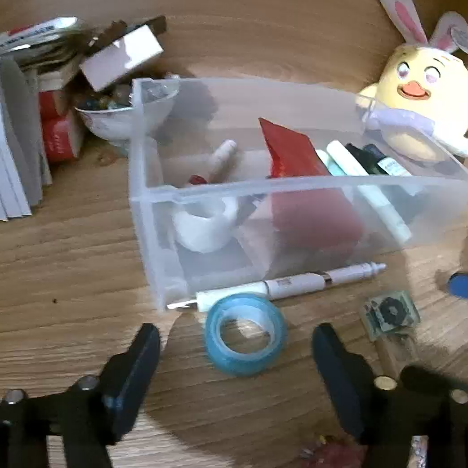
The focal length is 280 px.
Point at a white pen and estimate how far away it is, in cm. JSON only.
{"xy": [320, 280], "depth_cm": 15.9}
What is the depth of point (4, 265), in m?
0.15
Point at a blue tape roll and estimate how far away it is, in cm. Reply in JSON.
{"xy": [255, 308], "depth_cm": 13.8}
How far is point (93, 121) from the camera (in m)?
0.20
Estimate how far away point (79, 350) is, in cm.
12.3
